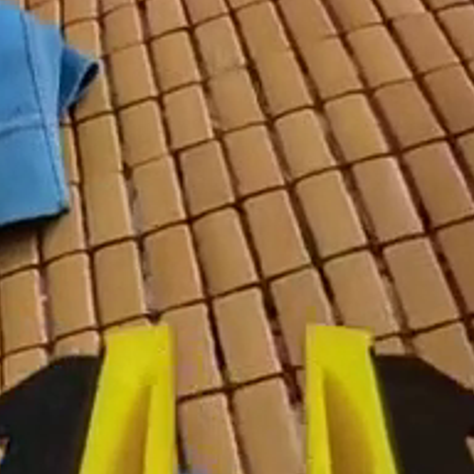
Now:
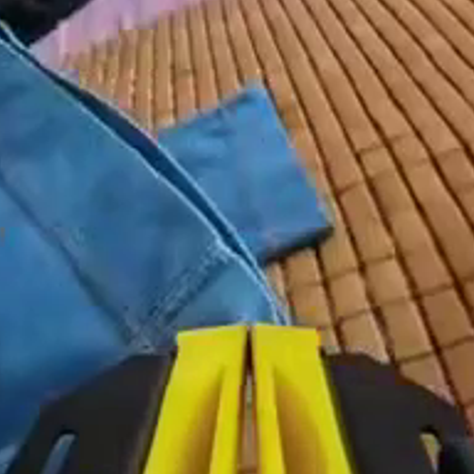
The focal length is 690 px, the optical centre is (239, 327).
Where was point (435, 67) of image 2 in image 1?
out of view
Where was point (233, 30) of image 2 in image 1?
out of view
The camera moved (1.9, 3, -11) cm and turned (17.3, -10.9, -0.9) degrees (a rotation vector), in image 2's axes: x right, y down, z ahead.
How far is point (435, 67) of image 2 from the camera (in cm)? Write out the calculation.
Same point in image 1: out of view, so can't triangulate
Depth by eye ≈ 55.2 cm
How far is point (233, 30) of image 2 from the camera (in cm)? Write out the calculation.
Same point in image 1: out of view, so can't triangulate
Depth by eye ≈ 76.8 cm
